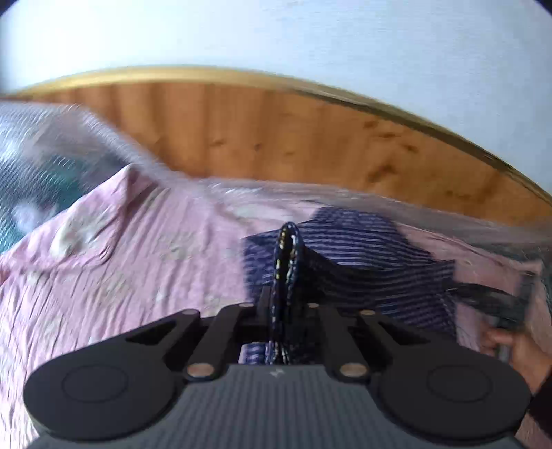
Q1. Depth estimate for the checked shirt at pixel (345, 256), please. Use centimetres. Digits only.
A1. 39.3

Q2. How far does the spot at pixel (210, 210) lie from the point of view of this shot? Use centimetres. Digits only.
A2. 42.9

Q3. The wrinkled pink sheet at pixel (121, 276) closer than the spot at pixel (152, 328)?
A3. No

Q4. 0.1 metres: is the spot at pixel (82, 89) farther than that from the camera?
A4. Yes

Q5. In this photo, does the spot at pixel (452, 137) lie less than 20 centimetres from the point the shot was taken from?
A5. No

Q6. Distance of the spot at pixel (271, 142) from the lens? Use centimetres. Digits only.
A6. 39.2

